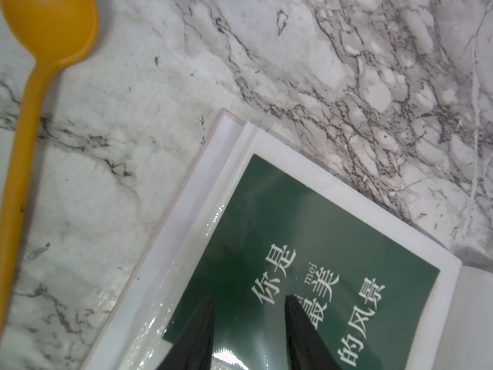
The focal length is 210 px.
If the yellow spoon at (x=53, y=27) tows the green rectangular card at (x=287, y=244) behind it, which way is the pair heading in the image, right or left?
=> left
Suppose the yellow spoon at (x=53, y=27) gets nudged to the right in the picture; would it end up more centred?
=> yes
